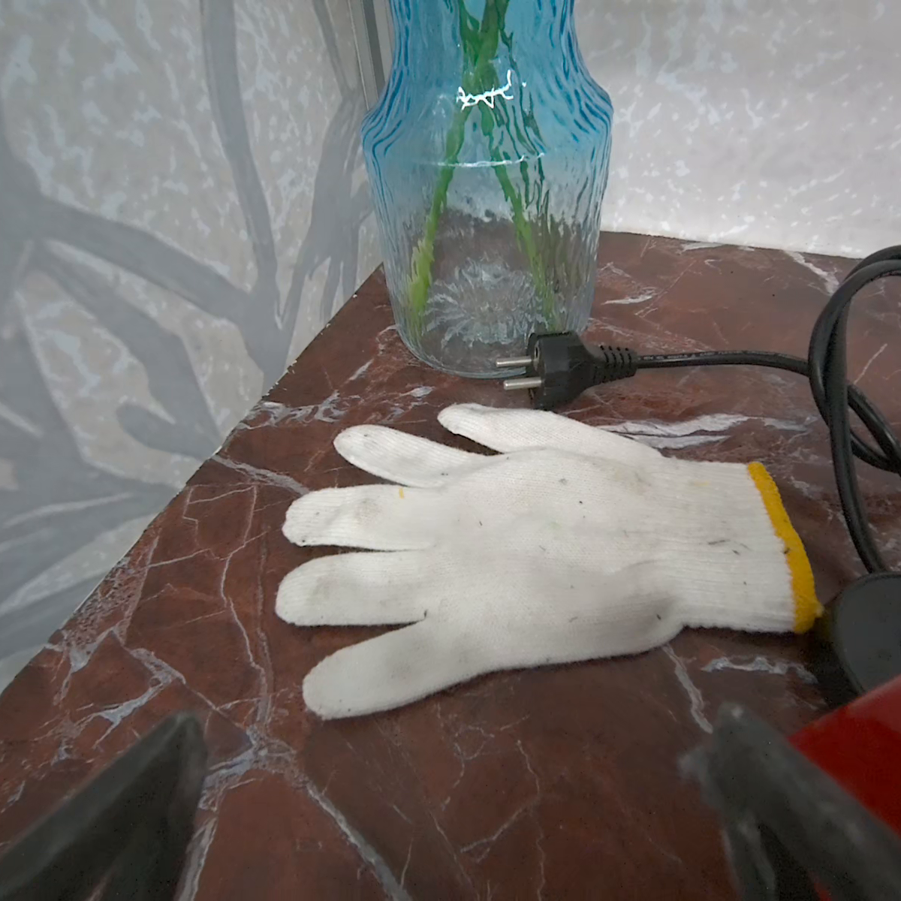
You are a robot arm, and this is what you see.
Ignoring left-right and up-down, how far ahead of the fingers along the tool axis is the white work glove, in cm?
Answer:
10.4
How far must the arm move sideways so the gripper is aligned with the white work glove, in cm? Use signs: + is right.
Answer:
4.3
